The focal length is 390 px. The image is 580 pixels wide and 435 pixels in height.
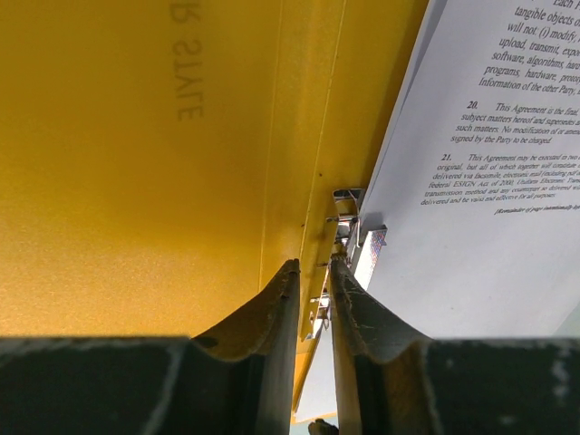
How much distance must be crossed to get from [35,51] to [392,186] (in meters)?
0.114

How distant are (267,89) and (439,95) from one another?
5.6cm

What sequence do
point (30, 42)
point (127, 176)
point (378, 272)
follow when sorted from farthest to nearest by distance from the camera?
point (378, 272)
point (127, 176)
point (30, 42)

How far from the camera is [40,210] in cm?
11.2

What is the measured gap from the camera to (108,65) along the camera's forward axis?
3.68 inches

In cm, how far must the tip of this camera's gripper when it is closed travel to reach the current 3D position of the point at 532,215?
11.9

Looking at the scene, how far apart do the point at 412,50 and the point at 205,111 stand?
63 millimetres

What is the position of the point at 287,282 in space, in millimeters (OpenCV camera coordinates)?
(0, 19, 114)

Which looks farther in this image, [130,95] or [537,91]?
[537,91]

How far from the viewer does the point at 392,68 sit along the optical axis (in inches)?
4.60

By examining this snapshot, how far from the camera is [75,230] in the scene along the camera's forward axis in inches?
4.70

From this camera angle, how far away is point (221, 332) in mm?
80

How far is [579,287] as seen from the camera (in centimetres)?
27.3

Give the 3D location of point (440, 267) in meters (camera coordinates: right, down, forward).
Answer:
(0.078, 0.026, 0.195)

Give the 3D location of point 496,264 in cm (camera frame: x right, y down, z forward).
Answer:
(11.5, 2.6, 20.9)

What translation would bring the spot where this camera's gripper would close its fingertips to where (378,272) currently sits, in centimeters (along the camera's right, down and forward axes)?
(3.3, 0.7, 3.2)

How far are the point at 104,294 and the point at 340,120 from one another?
0.327 feet

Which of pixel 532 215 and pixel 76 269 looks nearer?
pixel 76 269

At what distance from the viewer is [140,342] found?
34 millimetres

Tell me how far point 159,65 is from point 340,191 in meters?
0.075

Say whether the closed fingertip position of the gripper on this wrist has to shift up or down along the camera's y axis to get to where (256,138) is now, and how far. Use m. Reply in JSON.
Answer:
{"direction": "up", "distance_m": 0.043}

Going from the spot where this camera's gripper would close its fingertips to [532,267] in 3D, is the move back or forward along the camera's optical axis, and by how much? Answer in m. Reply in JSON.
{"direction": "forward", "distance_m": 0.076}

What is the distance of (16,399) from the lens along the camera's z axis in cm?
3.2

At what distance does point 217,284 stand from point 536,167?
0.470ft

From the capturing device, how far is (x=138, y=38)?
0.299 ft

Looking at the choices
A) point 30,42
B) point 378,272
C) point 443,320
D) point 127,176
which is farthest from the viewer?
point 443,320

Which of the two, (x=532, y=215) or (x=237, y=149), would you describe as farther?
(x=532, y=215)
